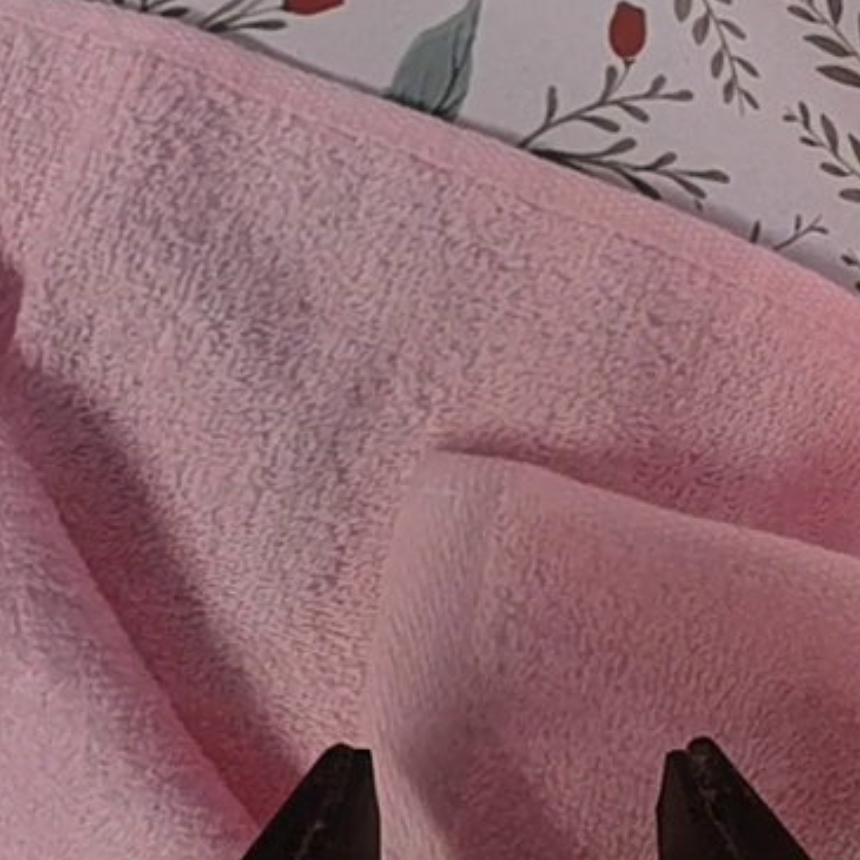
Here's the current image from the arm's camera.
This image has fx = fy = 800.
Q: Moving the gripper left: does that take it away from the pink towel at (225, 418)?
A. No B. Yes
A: A
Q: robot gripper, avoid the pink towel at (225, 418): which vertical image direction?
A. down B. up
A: A
